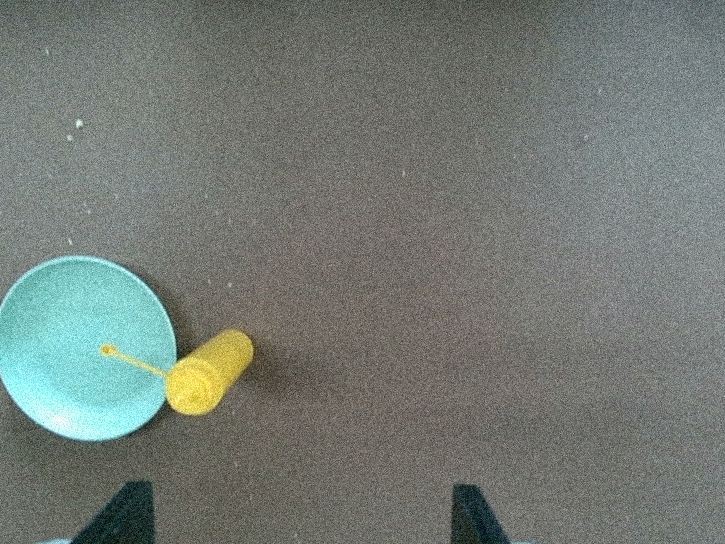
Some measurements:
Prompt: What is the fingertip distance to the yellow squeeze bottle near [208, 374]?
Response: 0.269m.

